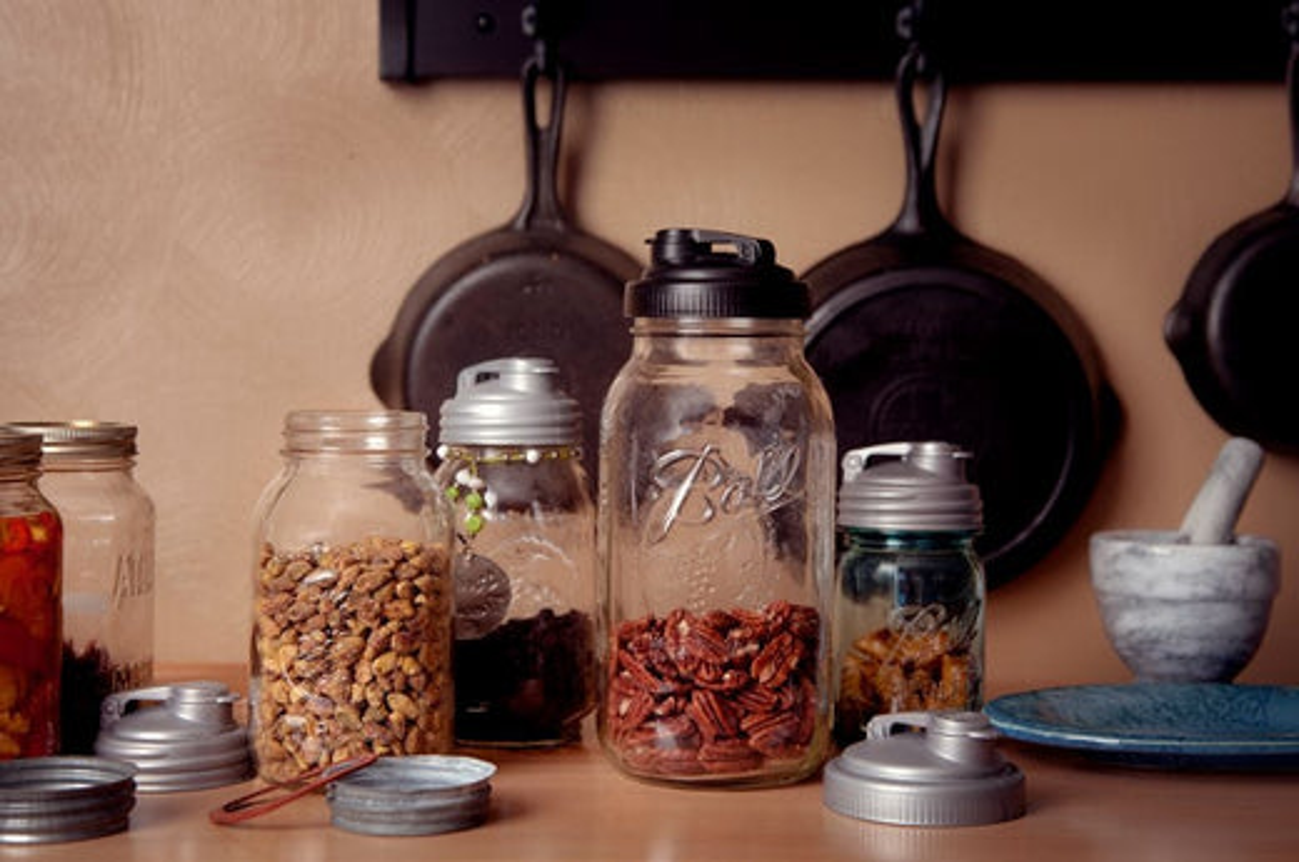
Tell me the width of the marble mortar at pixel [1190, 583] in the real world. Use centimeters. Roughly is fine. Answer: 12 centimeters.
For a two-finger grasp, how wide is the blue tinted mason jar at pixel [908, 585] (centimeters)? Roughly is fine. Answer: 8 centimeters.
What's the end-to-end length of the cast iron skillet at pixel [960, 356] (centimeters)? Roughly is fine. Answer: 34 centimeters.
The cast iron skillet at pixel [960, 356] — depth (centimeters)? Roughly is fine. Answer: 186 centimeters.
